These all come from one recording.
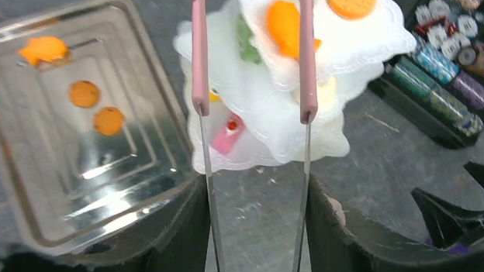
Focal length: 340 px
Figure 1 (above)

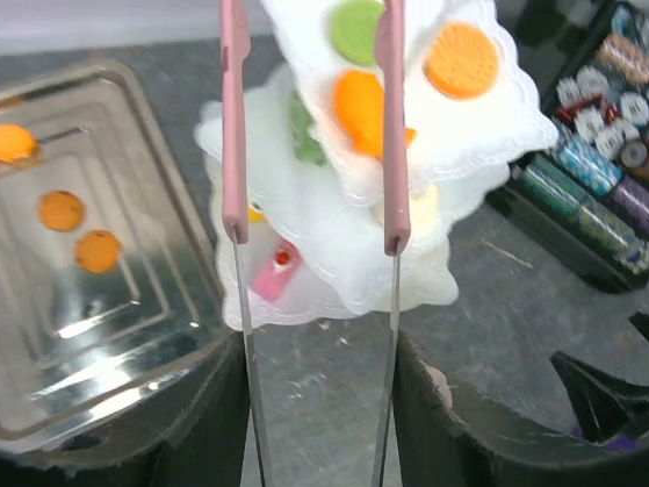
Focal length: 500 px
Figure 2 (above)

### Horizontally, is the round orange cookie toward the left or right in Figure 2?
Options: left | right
left

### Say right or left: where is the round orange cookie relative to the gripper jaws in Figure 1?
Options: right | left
left

